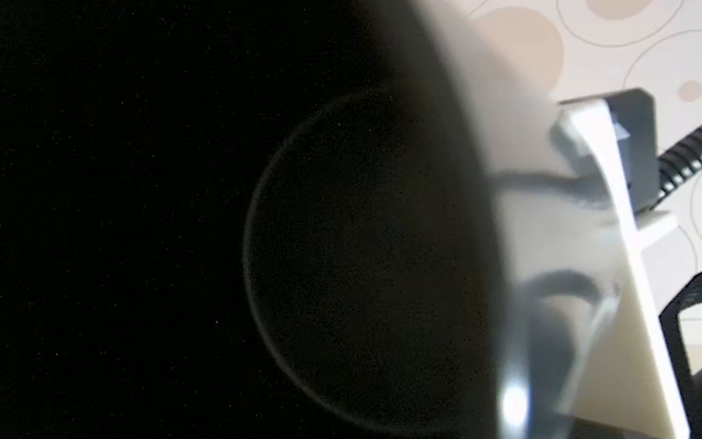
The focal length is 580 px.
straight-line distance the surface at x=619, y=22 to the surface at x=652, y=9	0.027m
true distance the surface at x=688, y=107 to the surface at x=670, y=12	0.085m
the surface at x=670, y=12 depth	0.675m
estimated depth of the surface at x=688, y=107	0.670m
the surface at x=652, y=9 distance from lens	0.677m
